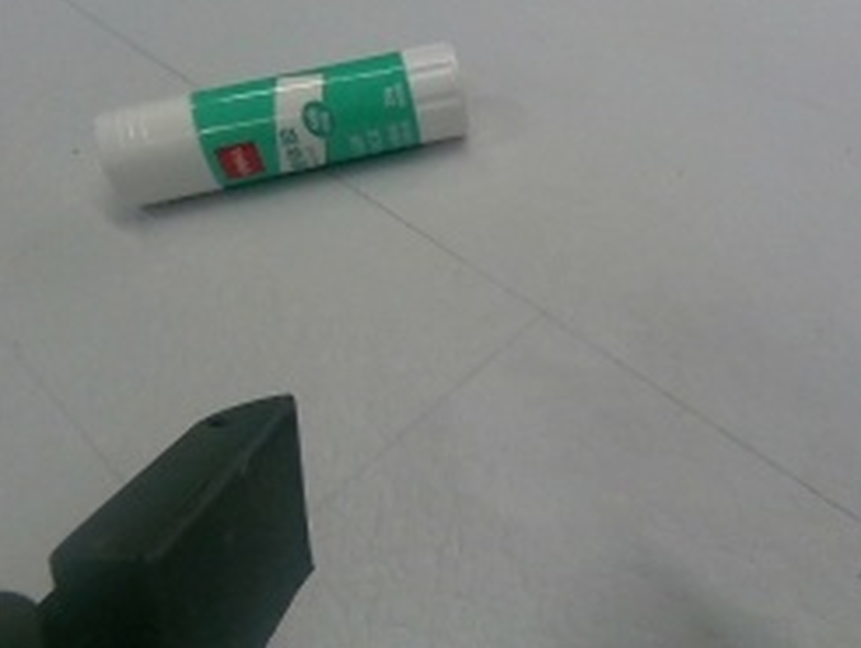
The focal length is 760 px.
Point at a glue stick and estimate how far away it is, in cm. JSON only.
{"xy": [225, 138], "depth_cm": 19.8}
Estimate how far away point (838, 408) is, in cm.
16.2
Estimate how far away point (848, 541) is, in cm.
14.5
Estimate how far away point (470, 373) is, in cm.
17.3
